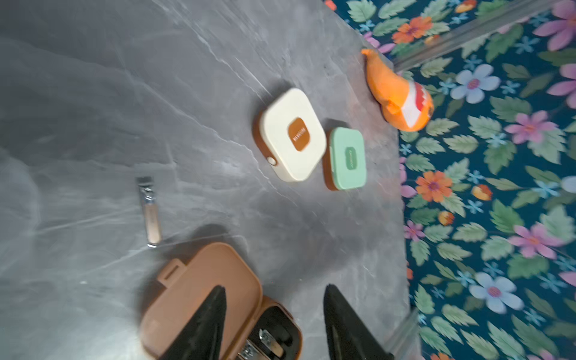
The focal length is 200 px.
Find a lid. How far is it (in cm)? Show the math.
Location: (346, 140)
Edge pixels: (345, 128), (350, 188)
Apparent size = √((350 − 345)² + (188 − 128)²) = 60 px
Real size ≈ 10.5 cm
Distance = focal length × real size ÷ apparent size = 200 × 10.5 ÷ 60 = 35.0 cm
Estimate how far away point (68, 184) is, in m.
0.156
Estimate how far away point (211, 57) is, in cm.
23.7
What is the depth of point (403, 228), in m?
0.597
